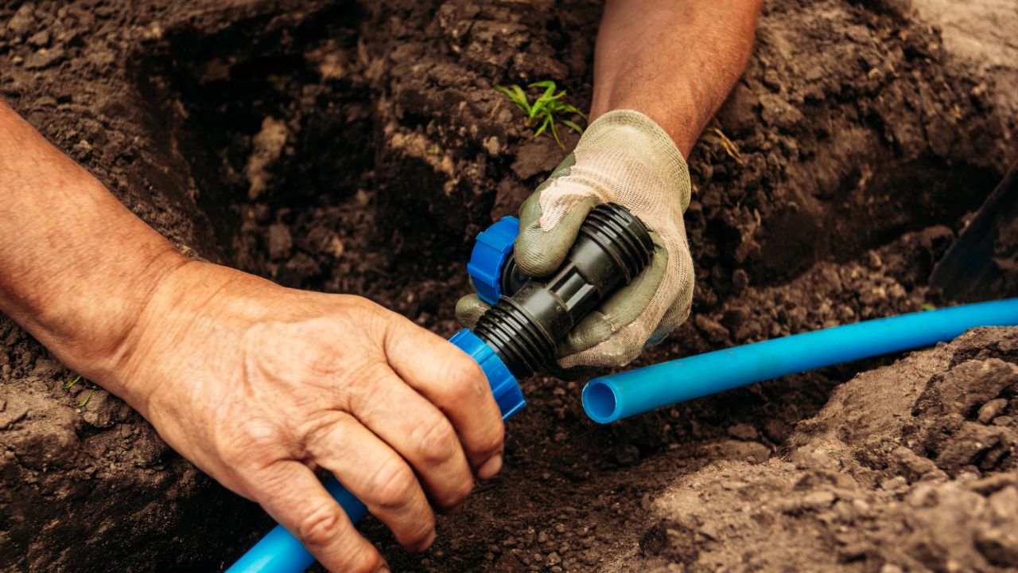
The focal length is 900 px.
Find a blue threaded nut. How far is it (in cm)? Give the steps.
Location: (493, 372)
Endpoints: (462, 329), (519, 409)
Apparent span = √((519 − 462)² + (409 − 329)²) = 98 px
Physical span ≈ 4.2 cm
Distance from the camera = focal length × physical span ÷ apparent span = 900 × 4.2 ÷ 98 = 38.6 cm
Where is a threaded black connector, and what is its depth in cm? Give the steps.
Location: (565, 289)
Endpoints: (496, 352), (640, 221)
Apparent span = √((640 − 496)² + (352 − 221)²) = 195 px
Physical span ≈ 8.8 cm
Distance from the camera = focal length × physical span ÷ apparent span = 900 × 8.8 ÷ 195 = 40.6 cm
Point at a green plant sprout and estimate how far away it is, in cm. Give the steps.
Location: (545, 109)
Endpoints: (496, 86), (582, 133)
Apparent span = √((582 − 496)² + (133 − 86)²) = 98 px
Physical span ≈ 6.1 cm
Distance from the camera = focal length × physical span ÷ apparent span = 900 × 6.1 ÷ 98 = 56.0 cm
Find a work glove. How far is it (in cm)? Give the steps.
Location: (650, 196)
Endpoints: (596, 366), (627, 109)
Apparent span = √((627 − 596)² + (366 − 109)²) = 259 px
Physical span ≈ 12.8 cm
Distance from the camera = focal length × physical span ÷ apparent span = 900 × 12.8 ÷ 259 = 44.5 cm
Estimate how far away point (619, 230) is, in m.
0.414
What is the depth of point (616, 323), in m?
0.420
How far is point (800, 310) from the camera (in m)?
0.601
